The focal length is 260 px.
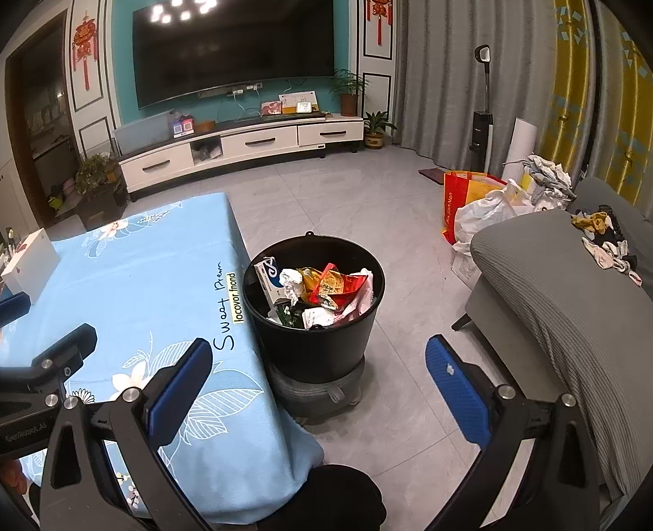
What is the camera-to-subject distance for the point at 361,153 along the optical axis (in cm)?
217.9

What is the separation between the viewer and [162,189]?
5.594ft

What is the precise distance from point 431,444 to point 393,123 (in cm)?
268.5

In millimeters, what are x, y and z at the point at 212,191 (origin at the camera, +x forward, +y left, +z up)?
(1621, 791, 512)

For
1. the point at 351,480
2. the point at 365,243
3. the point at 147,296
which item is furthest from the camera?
the point at 365,243

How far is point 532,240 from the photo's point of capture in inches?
21.40

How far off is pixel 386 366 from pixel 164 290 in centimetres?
62.3

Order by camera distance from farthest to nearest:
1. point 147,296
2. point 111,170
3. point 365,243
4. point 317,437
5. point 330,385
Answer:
point 111,170 > point 365,243 > point 317,437 > point 330,385 > point 147,296

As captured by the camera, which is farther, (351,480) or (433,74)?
(433,74)

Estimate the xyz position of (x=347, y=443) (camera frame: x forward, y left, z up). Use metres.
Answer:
(0.549, -0.056, -0.456)

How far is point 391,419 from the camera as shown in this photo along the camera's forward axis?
595 mm

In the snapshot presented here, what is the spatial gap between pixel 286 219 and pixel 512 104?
66.46 inches

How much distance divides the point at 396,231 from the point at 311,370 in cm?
98.9

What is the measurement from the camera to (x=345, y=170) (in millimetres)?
1836

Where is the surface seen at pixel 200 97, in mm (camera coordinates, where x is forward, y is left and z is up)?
(1560, 1003, 1349)

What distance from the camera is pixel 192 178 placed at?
1774 mm

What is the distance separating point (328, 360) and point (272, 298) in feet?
0.453

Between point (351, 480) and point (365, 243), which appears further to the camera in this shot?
point (365, 243)

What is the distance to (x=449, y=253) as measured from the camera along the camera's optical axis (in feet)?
3.663

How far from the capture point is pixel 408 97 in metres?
2.059

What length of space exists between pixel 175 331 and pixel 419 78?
263.3 cm

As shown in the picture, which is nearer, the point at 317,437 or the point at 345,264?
the point at 345,264

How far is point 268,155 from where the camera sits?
1.864 metres
